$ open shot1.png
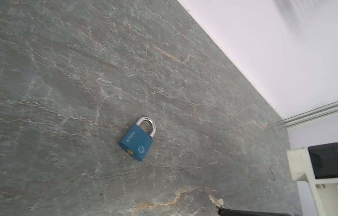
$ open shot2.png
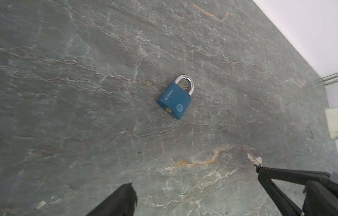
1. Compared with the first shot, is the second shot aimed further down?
Yes
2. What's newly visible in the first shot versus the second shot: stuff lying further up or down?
Up
